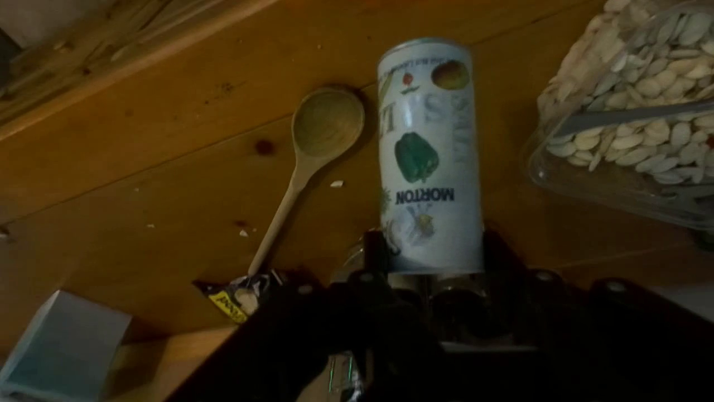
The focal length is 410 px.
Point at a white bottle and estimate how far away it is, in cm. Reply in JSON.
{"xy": [429, 151], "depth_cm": 15.0}
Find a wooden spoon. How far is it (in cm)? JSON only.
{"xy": [319, 140], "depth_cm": 33.9}
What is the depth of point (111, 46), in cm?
72.3
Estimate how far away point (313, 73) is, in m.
0.303
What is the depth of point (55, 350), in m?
0.544
